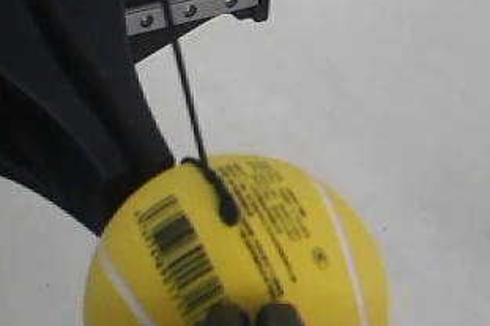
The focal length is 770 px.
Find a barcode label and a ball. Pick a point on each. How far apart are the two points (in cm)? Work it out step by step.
Barcode label: pixel (185, 265), depth ≈ 12.2 cm
Ball: pixel (300, 249), depth ≈ 12.4 cm
Difference in the image plane ≈ 1.8 cm
Depth difference = 12.4 − 12.2 = 0.2 cm
Total distance = √(difference in the image plane² + depth difference²) = √(1.8² + 0.2²) = 1.8 cm
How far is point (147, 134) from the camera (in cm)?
16.9
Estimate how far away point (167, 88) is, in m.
0.621
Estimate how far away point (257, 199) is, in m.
0.129
